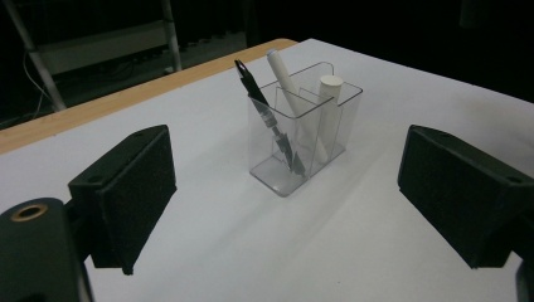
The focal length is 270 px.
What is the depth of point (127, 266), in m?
0.069
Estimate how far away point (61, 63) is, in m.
1.456
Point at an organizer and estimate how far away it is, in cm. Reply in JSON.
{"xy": [314, 113], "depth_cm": 25.0}
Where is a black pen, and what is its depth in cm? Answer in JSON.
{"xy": [295, 165], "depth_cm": 27.3}
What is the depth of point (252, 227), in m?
0.267
